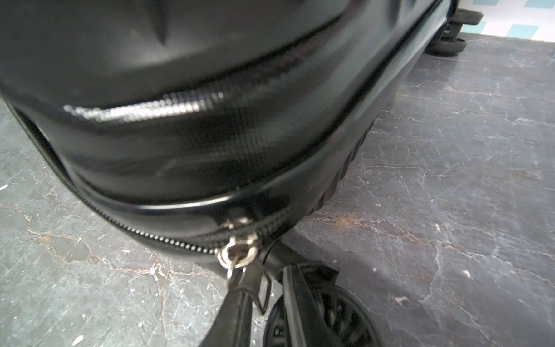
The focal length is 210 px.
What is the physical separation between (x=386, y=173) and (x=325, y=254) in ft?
0.304

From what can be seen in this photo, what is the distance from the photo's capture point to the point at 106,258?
175 mm

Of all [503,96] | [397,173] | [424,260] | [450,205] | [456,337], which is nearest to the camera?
[456,337]

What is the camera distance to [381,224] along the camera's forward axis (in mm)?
170

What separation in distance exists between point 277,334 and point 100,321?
0.129 meters

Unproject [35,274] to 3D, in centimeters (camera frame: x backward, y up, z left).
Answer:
(-17.1, -7.9, 20.4)

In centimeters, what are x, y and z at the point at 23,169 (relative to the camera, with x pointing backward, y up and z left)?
(-25.2, 0.4, 32.4)

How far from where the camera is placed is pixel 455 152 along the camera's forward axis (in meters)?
0.203

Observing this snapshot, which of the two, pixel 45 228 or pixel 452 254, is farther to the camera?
pixel 45 228

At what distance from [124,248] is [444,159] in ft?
0.967

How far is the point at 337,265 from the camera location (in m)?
0.155

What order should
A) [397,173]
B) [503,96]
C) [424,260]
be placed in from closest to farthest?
[424,260] → [397,173] → [503,96]

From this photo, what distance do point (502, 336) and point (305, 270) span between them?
0.368ft

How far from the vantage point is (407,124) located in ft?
0.756

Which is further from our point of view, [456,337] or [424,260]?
[424,260]

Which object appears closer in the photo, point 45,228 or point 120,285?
point 120,285

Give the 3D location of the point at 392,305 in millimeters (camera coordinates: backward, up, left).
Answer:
(-139, -77, -72)

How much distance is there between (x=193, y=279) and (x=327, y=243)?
105 millimetres

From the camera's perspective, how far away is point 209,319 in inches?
5.63

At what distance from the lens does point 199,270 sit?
16.2 cm

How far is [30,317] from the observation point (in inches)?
6.01

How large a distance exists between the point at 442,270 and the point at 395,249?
0.093 feet

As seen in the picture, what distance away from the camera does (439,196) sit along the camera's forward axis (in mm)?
179
